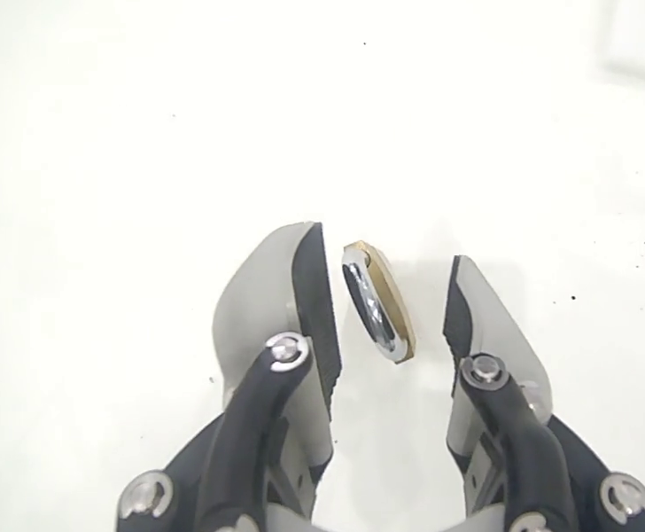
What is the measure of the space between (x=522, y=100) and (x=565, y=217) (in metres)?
0.052

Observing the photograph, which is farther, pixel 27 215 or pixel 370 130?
pixel 27 215

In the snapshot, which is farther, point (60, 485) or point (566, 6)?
point (60, 485)

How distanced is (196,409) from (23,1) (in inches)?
8.38

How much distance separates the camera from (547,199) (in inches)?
6.37

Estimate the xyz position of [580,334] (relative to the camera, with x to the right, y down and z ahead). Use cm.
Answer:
(10.5, 2.8, 15.8)

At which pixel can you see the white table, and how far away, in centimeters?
[106,23], 20.9 centimeters

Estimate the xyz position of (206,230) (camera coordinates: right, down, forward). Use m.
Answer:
(-0.050, -0.015, 0.195)

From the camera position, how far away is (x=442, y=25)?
0.566 feet

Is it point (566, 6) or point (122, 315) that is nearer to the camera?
point (566, 6)

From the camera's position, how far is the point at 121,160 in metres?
0.205

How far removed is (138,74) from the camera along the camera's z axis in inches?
8.05

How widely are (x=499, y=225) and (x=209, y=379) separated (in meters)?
0.141

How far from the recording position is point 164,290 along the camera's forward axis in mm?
200

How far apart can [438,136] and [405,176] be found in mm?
22

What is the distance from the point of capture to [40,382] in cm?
21.4

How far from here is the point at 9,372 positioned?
0.218 metres

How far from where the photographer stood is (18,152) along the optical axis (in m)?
0.218
